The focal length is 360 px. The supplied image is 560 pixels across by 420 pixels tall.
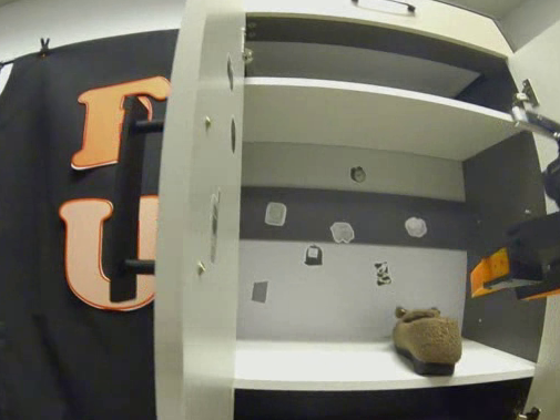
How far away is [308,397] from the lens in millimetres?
626

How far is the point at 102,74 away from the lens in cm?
97.5

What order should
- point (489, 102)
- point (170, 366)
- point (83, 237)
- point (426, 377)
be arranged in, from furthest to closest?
point (83, 237), point (489, 102), point (426, 377), point (170, 366)

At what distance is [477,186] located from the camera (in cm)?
75.2

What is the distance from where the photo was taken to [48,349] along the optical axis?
76.7 centimetres

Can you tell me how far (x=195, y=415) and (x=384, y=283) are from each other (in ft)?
2.168

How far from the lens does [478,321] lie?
0.677m

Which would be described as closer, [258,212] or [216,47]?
[216,47]

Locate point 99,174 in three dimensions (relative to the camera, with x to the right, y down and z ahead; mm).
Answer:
(-483, -132, 882)

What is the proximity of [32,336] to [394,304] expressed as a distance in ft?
3.166

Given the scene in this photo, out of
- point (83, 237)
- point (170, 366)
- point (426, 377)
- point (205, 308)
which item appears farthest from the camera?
point (83, 237)

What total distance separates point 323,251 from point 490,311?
404 mm

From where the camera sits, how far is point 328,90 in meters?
0.558

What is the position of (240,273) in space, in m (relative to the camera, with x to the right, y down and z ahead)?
(-0.085, 0.152, 0.738)

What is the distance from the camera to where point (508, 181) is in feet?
2.041

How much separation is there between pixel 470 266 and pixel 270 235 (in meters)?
0.491

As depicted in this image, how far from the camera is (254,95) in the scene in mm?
583

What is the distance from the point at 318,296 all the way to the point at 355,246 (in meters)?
0.151

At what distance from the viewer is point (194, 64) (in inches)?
7.83

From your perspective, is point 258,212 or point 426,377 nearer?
point 426,377

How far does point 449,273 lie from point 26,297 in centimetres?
112.2

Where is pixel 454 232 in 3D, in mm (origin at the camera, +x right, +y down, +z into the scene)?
(432, 40, 809)

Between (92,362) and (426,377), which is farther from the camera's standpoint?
(92,362)
